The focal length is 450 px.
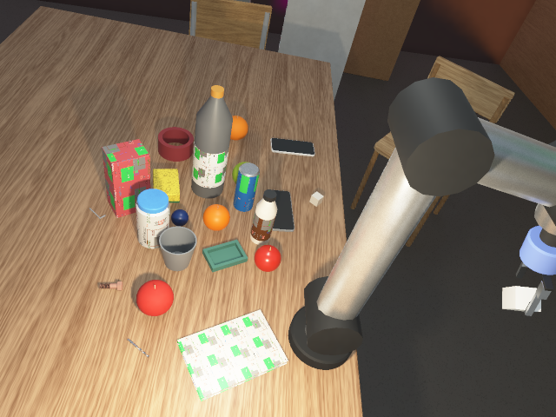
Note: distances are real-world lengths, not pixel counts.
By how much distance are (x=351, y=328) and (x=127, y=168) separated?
23.71 inches

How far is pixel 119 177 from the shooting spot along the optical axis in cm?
103.6

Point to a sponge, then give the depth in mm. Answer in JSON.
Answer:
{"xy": [167, 183], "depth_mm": 1192}

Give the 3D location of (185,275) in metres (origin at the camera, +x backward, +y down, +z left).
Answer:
(-1.040, 0.154, 0.212)

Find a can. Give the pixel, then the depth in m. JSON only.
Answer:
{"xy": [246, 187], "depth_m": 1.146}

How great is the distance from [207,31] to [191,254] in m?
1.78

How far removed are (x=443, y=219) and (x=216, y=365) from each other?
7.192 feet

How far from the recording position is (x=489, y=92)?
2254 millimetres

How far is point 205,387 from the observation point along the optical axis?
33.80 inches

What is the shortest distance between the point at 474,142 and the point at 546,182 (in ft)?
0.53

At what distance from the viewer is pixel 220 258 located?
1089mm

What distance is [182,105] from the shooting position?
150.5cm

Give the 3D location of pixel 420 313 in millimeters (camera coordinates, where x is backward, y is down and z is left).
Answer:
(-2230, 514, -698)

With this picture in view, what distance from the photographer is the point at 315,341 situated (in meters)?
0.88

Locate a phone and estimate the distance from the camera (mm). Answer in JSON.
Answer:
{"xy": [292, 147], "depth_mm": 1443}

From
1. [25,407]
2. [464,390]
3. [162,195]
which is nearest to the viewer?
[25,407]

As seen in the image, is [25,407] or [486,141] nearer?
[486,141]

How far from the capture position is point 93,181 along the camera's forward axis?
3.913ft

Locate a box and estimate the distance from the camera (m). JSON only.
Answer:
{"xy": [125, 175], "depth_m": 1.041}

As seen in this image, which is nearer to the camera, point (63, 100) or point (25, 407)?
point (25, 407)

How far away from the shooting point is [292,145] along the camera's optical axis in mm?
1450
